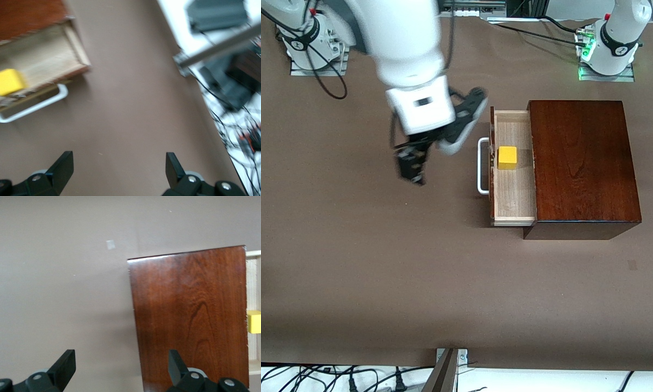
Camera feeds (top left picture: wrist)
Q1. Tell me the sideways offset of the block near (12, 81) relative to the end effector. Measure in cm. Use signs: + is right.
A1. -25.7

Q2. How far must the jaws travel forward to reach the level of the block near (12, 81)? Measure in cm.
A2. 20.2

